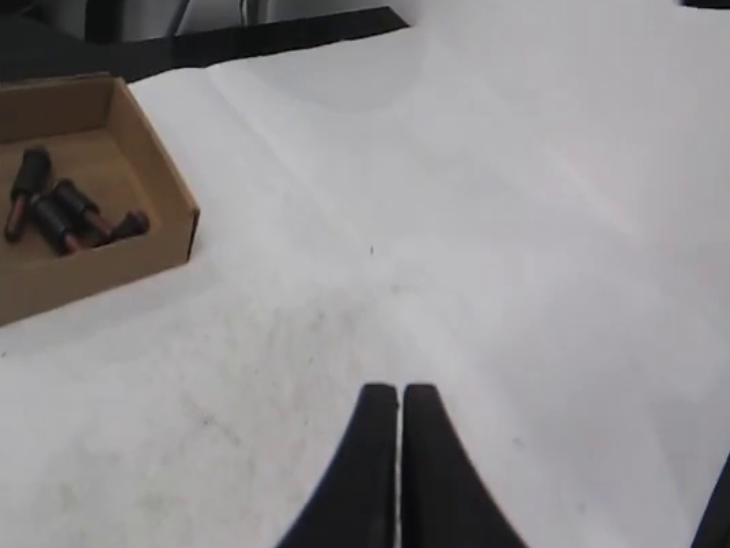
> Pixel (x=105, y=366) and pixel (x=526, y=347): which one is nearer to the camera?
pixel (x=105, y=366)
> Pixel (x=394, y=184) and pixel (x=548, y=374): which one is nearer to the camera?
pixel (x=548, y=374)
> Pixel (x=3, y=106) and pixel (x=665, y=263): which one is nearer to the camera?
pixel (x=3, y=106)
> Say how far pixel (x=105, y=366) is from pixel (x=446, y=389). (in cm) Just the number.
21.6
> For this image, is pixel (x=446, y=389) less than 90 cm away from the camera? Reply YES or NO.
YES
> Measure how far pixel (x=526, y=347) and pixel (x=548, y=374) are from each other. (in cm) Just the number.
2.6
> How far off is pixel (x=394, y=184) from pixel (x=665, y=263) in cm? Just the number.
27.8
